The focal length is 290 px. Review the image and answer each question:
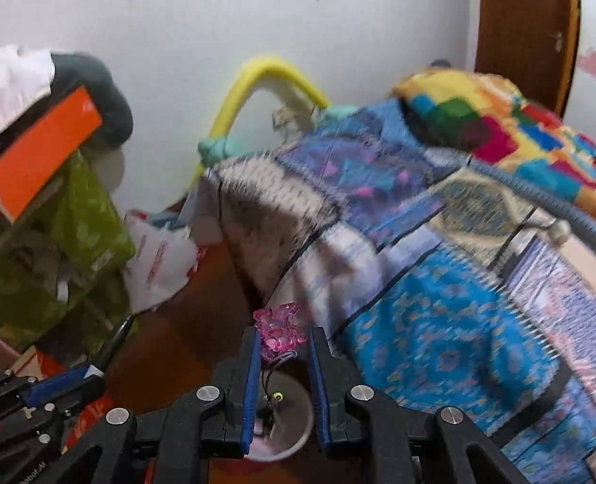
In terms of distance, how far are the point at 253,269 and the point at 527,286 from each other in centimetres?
43.2

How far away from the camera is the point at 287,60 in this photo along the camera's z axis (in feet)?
3.520

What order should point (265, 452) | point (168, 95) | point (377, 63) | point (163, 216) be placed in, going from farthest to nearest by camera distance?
point (377, 63)
point (163, 216)
point (168, 95)
point (265, 452)

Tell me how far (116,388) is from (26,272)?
0.464 metres

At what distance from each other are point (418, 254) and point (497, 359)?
17.3cm

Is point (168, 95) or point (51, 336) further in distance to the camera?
point (168, 95)

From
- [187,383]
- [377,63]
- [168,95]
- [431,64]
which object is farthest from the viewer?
[431,64]

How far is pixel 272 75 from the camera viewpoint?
1053 mm

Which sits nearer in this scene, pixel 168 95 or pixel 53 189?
pixel 53 189

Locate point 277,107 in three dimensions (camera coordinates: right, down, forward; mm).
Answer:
(-83, -583, 1181)

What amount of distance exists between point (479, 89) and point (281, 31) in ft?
2.542

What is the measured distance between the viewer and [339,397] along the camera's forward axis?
2.87 inches

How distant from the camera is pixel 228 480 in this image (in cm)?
51.3

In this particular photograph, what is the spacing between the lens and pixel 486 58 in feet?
6.268

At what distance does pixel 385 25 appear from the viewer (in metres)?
1.276

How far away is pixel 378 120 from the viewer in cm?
66.2

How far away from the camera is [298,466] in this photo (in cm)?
53.9

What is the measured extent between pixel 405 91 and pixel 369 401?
869 millimetres

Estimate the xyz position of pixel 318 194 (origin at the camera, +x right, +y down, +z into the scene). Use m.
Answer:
(0.029, -0.065, 0.399)

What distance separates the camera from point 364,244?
365mm

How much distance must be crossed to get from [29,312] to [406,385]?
72.7cm

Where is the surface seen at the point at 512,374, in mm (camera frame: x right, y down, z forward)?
(255, 146, 249)

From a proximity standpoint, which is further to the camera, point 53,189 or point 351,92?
point 351,92
